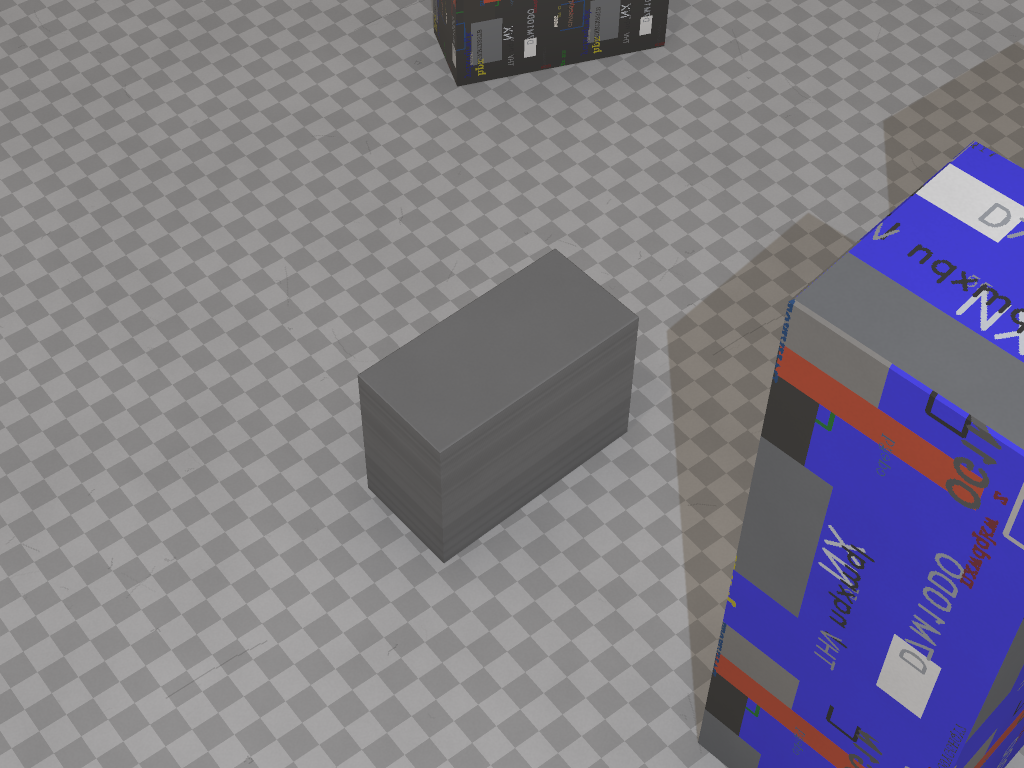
Is the block at column 497, row 402 less than 30 cm away from where the picture was taken?
a. No
b. Yes
Answer:
a
Which is the closer of the two, the point at column 481, row 443 or the point at column 907, row 365?
a. the point at column 481, row 443
b. the point at column 907, row 365
Answer:
b
From where the camera stands, is the point at column 824, row 138 or the point at column 797, row 340 closer?
a. the point at column 797, row 340
b. the point at column 824, row 138
Answer:
a
Any idea how far the point at column 47, row 387 is from the block at column 497, row 402?
a. 18.1 cm
b. 8.7 cm
c. 37.6 cm
d. 4.2 cm
Answer:
a
How far is the point at column 476, row 18 from me, looking through this camera?
a. 233.0 cm
b. 428.1 cm
c. 69.0 cm
d. 126.8 cm
Answer:
c
How much distance separates the camera from the point at column 939, row 716?
a. 41.9 cm
b. 26.8 cm
Answer:
a
Can you tell if the point at column 47, row 387 is more than 100 cm away from the camera?
a. No
b. Yes
Answer:
a
Taking depth into account, what's the distance between the point at column 797, row 340 and the point at column 907, row 365?
a. 4.7 cm
b. 1.6 cm
c. 2.7 cm
Answer:
c
